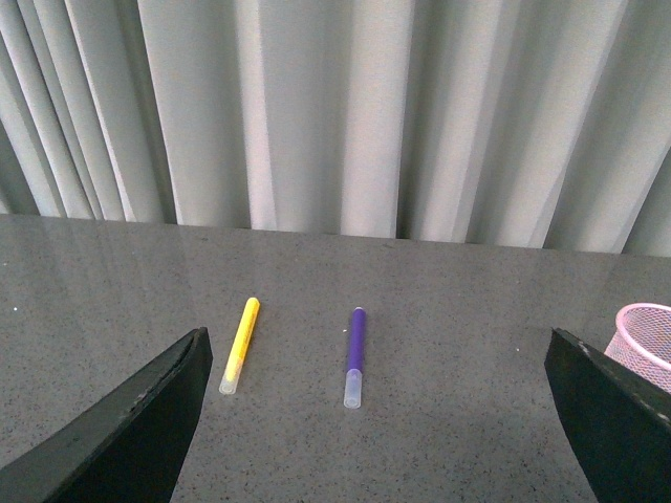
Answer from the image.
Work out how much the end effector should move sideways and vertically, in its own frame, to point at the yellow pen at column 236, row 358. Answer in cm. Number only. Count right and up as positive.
(-10.8, -23.0)
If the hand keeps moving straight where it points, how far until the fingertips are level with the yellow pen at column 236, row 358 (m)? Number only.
0.237
